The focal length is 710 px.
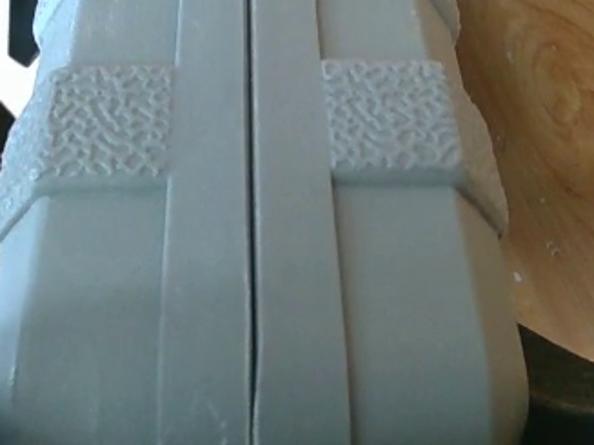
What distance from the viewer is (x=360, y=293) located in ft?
0.22

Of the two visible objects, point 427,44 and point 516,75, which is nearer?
point 427,44

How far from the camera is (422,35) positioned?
0.08 meters

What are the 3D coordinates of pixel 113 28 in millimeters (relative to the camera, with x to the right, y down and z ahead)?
(-21, -22, 79)

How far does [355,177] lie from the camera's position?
72mm

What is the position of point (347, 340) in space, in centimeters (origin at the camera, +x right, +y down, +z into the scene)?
(0.4, 1.0, 6.4)

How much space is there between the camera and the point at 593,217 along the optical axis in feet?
0.44

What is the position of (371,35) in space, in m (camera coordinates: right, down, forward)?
(0.009, -0.022, 0.081)

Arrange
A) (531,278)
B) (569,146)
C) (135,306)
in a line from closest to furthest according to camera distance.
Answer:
(135,306), (569,146), (531,278)

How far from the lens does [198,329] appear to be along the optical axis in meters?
0.06

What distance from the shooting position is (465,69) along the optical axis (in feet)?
0.49

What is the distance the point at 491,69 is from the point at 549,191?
1.05 inches

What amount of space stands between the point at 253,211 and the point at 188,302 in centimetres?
1.2

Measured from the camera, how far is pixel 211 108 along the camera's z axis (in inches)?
2.89

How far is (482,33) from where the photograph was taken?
0.14 metres

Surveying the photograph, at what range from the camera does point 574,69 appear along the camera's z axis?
0.405 feet

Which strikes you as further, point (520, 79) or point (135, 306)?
point (520, 79)

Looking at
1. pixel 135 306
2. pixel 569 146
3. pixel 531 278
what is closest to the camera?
pixel 135 306

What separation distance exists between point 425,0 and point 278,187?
3.5cm

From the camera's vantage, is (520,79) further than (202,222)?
Yes

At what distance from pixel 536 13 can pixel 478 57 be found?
19mm

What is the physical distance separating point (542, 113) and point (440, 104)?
0.218 feet
